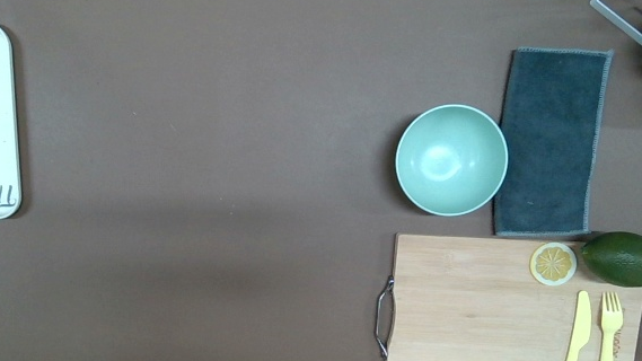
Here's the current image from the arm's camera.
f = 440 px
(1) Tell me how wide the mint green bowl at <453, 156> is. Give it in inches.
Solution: About 5.2 in.
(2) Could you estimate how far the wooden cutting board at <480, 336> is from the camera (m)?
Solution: About 0.589 m.
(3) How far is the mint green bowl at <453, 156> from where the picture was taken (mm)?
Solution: About 562 mm.
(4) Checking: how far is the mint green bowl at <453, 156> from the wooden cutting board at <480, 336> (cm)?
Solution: About 24.7 cm.
